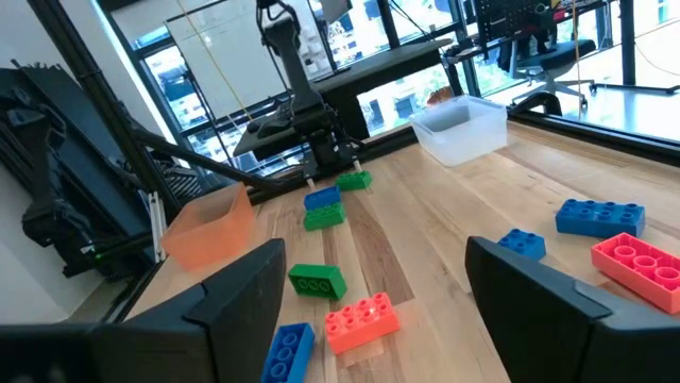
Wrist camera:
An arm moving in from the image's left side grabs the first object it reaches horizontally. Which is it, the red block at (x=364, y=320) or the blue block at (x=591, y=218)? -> the red block
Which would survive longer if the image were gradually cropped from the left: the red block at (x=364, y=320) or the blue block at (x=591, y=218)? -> the blue block
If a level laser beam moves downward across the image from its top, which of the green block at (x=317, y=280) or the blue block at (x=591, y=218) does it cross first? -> the blue block
